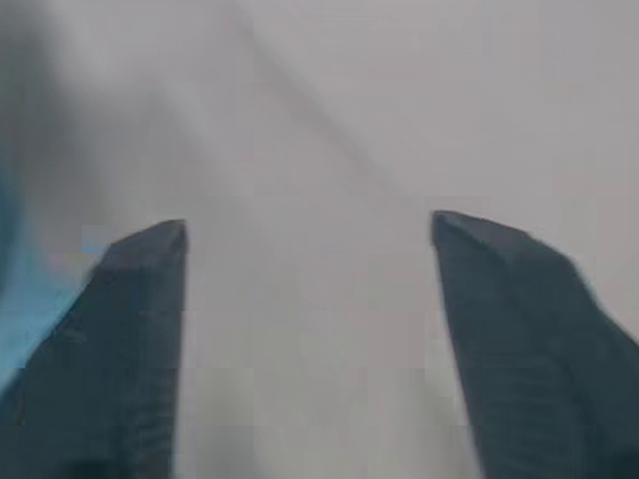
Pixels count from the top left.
which is deeper point x=86, y=163 or point x=448, y=260

Point x=86, y=163.

How far does point x=113, y=394 lie from the point of view of this shot?

2.5 in.

Could you estimate how far point x=65, y=145 is from the camera?

7.1 in.

Point x=95, y=56 is how far from the camera?

8.2 in.

Give me the range from the camera to point x=199, y=181.

7.1 in.

Need depth of point x=54, y=70 from the camera.

7.8 in.

